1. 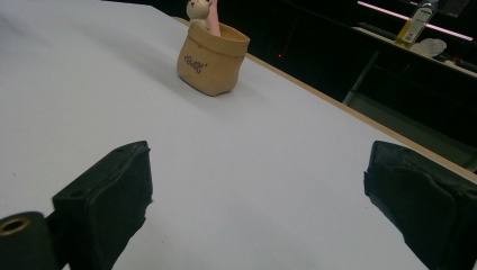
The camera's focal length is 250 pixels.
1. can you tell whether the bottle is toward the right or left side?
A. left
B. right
B.
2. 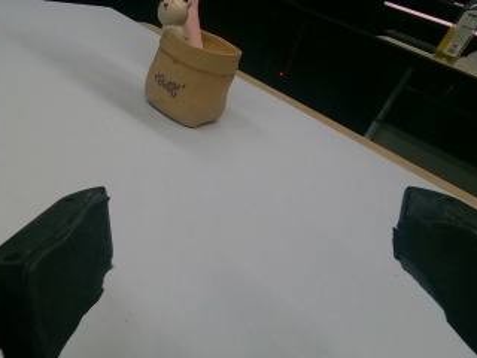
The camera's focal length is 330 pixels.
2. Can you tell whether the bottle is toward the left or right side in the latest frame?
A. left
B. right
B.
